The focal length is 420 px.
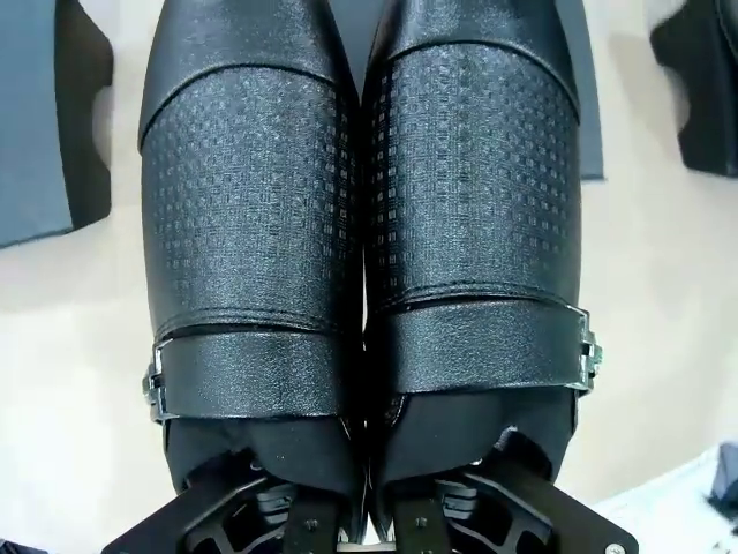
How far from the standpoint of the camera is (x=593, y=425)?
350 millimetres

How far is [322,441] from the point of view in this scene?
94mm

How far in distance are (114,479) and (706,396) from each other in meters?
0.642

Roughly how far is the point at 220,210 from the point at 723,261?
522 mm

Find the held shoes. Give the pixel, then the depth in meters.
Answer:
(362,232), 0.114 meters

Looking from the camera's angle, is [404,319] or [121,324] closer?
[404,319]

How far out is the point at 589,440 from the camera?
1.149 feet

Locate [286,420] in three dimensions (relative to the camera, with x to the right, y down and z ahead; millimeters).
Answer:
(-19, 31, 91)

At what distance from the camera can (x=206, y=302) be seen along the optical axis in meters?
0.094

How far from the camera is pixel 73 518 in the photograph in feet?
1.001

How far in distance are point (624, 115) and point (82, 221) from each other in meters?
0.485

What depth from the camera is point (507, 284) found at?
9.5 cm

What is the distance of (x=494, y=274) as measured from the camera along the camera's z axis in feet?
0.312

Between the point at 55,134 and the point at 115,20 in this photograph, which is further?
the point at 115,20

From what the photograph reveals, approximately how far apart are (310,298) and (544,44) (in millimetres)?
97

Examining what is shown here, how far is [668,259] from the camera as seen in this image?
35.0cm

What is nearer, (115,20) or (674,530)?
(115,20)

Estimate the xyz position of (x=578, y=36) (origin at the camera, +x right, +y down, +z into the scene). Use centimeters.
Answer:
(15.3, -18.0, 24.0)
